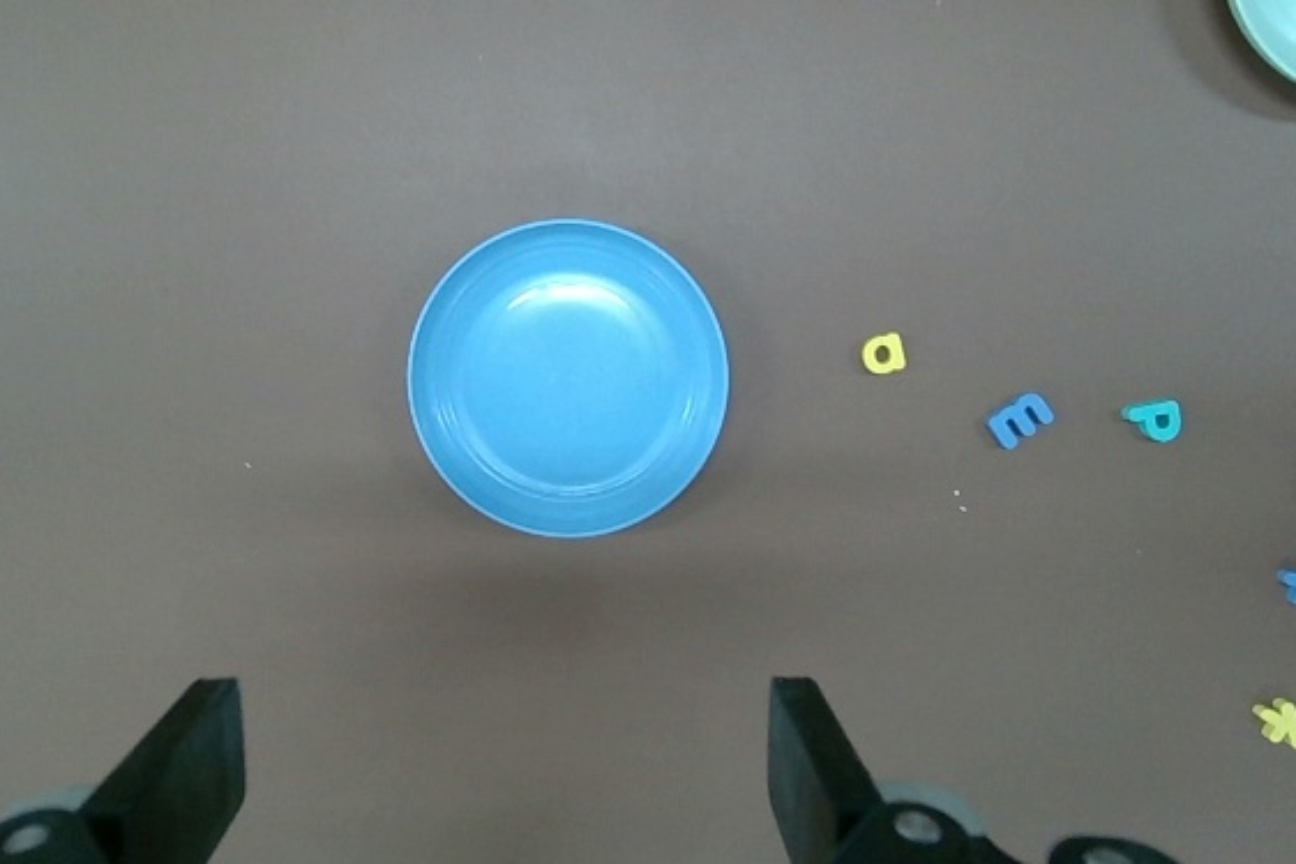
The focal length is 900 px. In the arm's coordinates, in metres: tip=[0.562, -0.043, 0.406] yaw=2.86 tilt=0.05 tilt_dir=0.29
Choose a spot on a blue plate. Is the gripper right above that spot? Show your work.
Blue plate: pixel (566, 351)
Where the gripper would land: (577, 383)
Error right in the picture ≈ -0.007 m
Error up in the picture ≈ 0.021 m
Picture right, in the arm's axes = (cos(yaw), sin(yaw)) = (cos(2.86), sin(2.86)) = (-0.961, 0.278)
Picture up, in the arm's axes = (-sin(yaw), cos(yaw)) = (-0.278, -0.961)
Move = error right · picture right + error up · picture up = -0.007 · (-0.961, 0.278) + 0.021 · (-0.278, -0.961) = (0.001, -0.022) m
Target = tip + move = (0.562, -0.043) + (0.001, -0.022) = (0.563, -0.065) m
Length of the move = √(0.001² + (-0.022)²) = 0.022 m
Lined up (within 0.02 m)? 0.022 ≥ 0.02, so no
